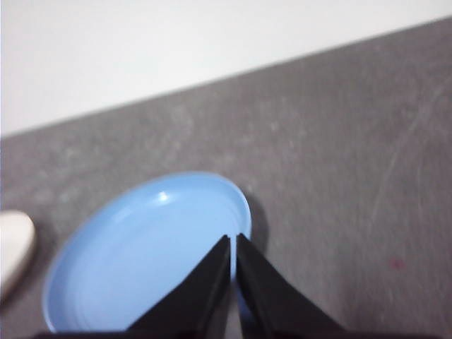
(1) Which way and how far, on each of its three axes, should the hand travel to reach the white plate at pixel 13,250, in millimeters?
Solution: left: 261 mm, down: 157 mm, forward: 216 mm
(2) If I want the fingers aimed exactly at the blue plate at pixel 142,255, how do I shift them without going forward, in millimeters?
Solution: left: 89 mm, down: 121 mm
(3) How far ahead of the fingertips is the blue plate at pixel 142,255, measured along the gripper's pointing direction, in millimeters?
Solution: 158 mm
